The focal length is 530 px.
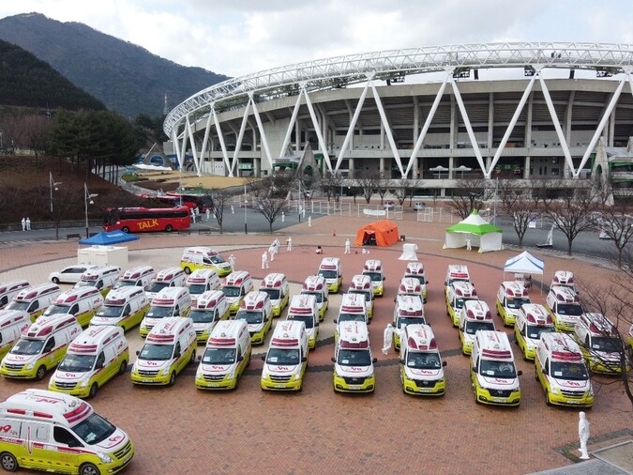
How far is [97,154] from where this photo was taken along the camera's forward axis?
6193 cm

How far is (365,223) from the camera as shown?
5609 cm

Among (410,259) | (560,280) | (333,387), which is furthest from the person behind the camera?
(410,259)

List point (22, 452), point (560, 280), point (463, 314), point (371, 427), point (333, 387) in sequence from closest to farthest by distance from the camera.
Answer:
point (22, 452)
point (371, 427)
point (333, 387)
point (463, 314)
point (560, 280)

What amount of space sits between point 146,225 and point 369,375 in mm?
37453

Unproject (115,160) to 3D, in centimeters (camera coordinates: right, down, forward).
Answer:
(-2455, -947, 6582)

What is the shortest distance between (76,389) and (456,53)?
246ft

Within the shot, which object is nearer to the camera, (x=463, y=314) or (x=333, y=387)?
(x=333, y=387)

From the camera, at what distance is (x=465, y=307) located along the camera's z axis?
19.1m

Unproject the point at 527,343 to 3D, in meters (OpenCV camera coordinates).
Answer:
(7.04, 3.52, 17.52)

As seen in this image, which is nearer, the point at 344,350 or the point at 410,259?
the point at 344,350

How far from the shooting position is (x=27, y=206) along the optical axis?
52.6 meters

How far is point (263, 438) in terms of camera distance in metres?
12.3

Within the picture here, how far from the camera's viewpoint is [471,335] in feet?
59.2

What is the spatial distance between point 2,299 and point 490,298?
21484 mm

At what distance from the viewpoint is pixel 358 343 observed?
1542 cm

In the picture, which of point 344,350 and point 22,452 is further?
point 344,350

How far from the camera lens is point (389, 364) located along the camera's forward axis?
56.7 feet

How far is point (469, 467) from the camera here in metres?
11.0

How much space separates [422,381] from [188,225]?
126ft

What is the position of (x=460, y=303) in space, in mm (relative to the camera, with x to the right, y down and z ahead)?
(5840, 2674, 21290)

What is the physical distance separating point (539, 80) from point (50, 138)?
64622mm

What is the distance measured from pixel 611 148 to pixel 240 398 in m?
80.7
